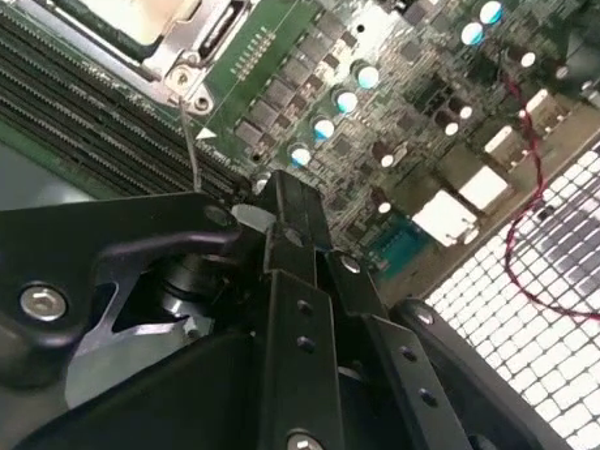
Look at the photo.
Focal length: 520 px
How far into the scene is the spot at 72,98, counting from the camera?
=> ~20.0 centimetres
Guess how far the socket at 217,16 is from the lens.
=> ~19.0 centimetres
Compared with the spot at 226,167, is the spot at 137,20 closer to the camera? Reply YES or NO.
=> YES
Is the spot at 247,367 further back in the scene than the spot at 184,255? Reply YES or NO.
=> NO
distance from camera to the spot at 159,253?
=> ~9.6 centimetres
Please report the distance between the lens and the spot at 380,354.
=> ~9.2 centimetres
